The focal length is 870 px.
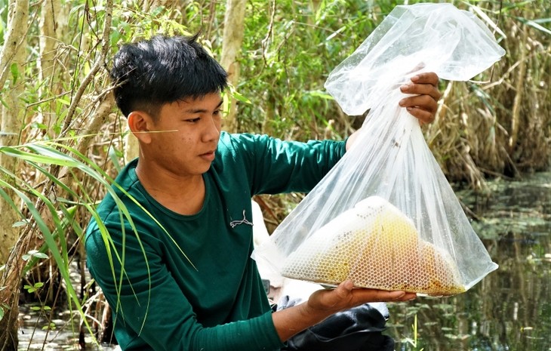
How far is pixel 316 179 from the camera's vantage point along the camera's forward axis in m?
2.21

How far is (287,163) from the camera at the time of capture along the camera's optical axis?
219 centimetres

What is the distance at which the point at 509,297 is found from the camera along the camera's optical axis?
4172 mm

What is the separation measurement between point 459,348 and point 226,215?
1.68m

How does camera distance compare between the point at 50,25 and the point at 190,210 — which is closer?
the point at 190,210

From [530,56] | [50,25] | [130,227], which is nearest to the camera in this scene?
[130,227]

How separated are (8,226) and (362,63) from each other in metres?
1.41

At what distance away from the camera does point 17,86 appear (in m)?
2.59

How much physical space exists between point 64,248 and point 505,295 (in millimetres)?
3094

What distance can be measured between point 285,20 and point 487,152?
13.9ft

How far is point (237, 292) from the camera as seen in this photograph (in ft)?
6.81

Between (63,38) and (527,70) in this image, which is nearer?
(63,38)

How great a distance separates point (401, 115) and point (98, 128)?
0.94 m

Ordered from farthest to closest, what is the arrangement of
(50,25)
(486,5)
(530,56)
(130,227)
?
1. (530,56)
2. (486,5)
3. (50,25)
4. (130,227)

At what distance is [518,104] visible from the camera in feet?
24.5

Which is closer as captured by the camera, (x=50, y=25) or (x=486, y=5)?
(x=50, y=25)

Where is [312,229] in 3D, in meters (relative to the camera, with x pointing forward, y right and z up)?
(1.90, 0.08, -0.12)

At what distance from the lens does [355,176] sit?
1919mm

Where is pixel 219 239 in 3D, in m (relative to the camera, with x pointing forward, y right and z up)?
(2.05, -0.13, -0.15)

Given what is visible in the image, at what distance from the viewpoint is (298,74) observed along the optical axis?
14.2 feet

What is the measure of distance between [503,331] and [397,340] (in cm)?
47

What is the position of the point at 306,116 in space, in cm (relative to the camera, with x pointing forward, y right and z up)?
(441, 15, 30)

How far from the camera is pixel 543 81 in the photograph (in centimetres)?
818
